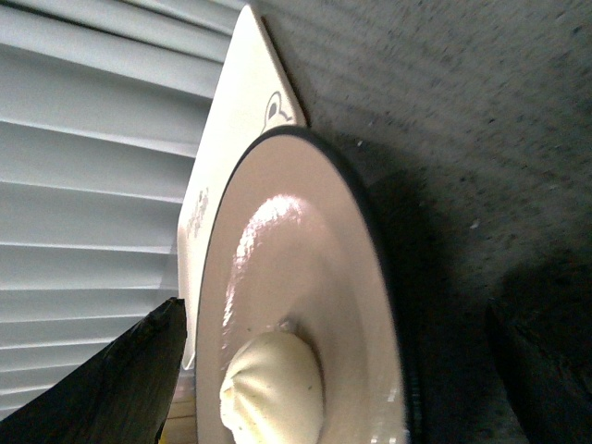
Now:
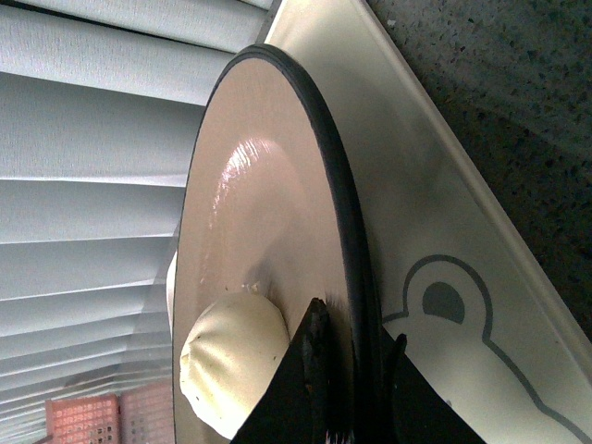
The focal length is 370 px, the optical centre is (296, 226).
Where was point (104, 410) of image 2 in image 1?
hidden
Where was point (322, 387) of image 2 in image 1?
on the gripper
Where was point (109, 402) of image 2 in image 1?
hidden
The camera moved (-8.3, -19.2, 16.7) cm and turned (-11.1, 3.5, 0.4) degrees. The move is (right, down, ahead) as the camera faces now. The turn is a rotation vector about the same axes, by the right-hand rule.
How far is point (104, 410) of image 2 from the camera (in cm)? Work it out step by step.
In image 1: hidden, so can't triangulate
Depth by eye ~ 103.4 cm
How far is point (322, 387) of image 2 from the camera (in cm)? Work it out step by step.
In image 1: it moves with the camera, so can't triangulate
Depth by eye ~ 6.7 cm
